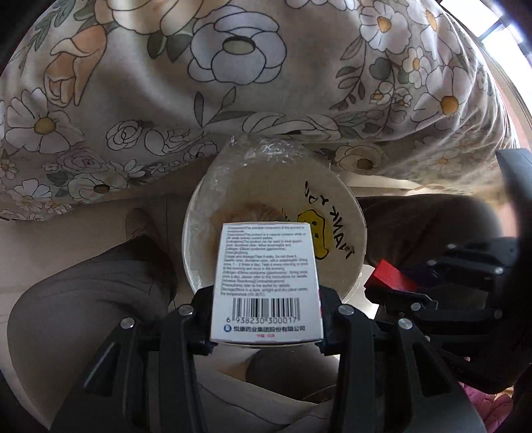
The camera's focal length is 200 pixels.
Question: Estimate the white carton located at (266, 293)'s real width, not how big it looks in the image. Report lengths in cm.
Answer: roughly 4.0 cm

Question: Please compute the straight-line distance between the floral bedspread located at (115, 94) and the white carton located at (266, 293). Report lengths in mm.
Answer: roughly 125 mm

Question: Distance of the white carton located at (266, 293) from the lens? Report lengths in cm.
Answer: roughly 7.2 cm

